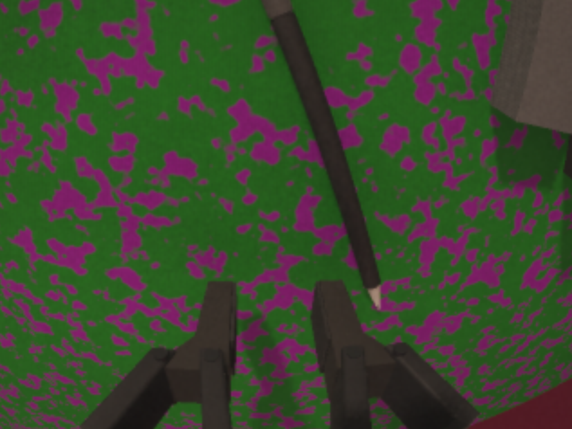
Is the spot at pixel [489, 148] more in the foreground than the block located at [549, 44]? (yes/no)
no
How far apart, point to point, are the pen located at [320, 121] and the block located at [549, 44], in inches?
3.2 in
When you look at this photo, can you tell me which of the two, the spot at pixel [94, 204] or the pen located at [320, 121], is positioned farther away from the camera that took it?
the spot at pixel [94, 204]
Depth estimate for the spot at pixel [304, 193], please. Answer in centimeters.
14.2 cm
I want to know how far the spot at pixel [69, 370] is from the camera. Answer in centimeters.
20.6 cm
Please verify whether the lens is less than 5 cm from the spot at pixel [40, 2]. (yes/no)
no
